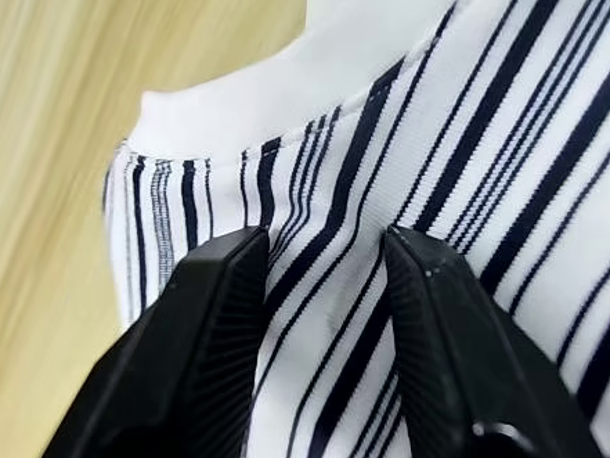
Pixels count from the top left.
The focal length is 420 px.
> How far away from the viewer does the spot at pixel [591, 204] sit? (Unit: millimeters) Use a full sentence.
In this image, the depth of the spot at pixel [591, 204] is roughly 69 mm.
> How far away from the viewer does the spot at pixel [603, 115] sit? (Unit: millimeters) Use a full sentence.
In this image, the depth of the spot at pixel [603, 115] is roughly 68 mm.
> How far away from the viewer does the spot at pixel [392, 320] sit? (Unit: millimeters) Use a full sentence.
In this image, the depth of the spot at pixel [392, 320] is roughly 92 mm.
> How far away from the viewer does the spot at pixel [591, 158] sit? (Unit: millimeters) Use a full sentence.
In this image, the depth of the spot at pixel [591, 158] is roughly 69 mm.
